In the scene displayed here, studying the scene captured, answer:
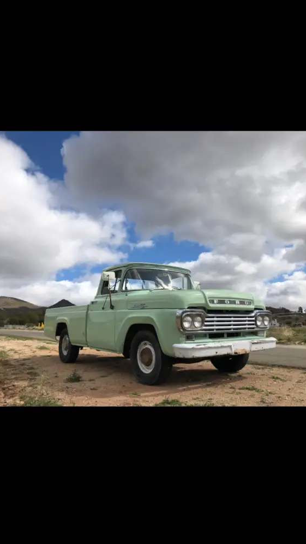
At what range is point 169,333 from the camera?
4.78 meters

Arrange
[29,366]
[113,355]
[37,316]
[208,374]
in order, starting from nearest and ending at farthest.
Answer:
1. [208,374]
2. [29,366]
3. [113,355]
4. [37,316]

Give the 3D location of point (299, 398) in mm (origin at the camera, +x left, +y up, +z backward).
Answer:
(-1800, -1563, -4566)

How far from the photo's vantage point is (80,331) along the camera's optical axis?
288 inches

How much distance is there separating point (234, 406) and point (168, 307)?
4.82ft

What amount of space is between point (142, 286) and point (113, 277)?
0.53 meters

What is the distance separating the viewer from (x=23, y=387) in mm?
5651

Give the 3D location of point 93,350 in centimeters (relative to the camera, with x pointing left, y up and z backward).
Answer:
(180, -237, -1133)

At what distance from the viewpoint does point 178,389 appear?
5104mm

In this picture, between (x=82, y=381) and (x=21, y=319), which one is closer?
(x=82, y=381)

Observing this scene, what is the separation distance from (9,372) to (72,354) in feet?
4.34

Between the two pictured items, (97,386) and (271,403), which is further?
(97,386)

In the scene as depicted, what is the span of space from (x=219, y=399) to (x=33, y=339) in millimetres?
14633

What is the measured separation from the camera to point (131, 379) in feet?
19.5

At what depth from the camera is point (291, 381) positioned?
5675 millimetres

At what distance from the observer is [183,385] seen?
17.8 ft

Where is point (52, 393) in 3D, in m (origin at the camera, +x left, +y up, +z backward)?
(1.36, -1.63, -5.09)

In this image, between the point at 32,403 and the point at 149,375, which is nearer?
the point at 32,403

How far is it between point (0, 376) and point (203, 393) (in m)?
3.95

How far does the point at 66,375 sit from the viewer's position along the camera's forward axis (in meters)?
6.68

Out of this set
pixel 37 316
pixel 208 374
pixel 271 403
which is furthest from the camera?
pixel 37 316

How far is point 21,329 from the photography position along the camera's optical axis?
30.6m

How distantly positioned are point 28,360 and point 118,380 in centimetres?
417
